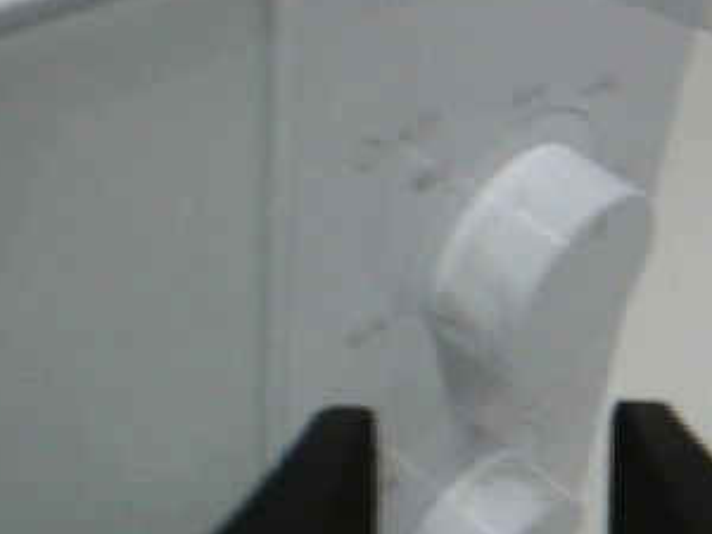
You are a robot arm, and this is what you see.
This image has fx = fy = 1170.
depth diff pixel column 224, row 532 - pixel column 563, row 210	-7.9 centimetres
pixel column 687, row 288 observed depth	46.9 centimetres
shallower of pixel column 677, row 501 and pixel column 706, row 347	pixel column 677, row 501
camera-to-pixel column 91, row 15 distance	11.3 centimetres
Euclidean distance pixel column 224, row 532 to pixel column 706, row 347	37.7 centimetres
